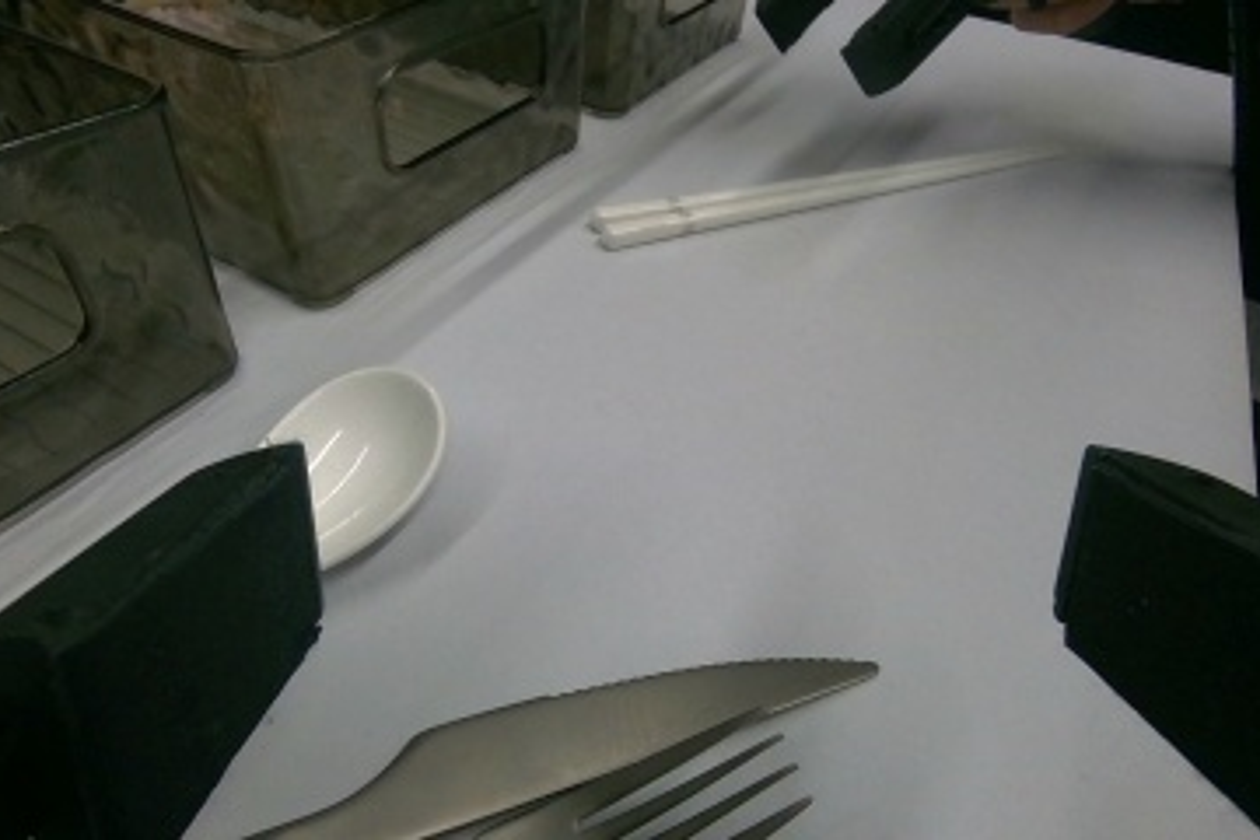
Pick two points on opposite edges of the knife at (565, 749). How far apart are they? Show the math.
True size ≈ 1.7 cm
Opposite edges: (548, 697), (577, 783)
Size in the image = √((577 − 548)² + (783 − 697)²) = 91 px
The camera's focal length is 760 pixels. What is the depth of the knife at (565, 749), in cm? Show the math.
Distance from the camera = focal length × true size / size in the image = 760 × 1.7 / 91 = 14.2 cm
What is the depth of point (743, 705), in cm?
15.8
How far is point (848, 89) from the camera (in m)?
0.396
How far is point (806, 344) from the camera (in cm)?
24.6
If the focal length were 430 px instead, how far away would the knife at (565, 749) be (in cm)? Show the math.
Distance from the camera = focal length × true size / size in the image = 430 × 1.7 / 91 = 8.0 cm
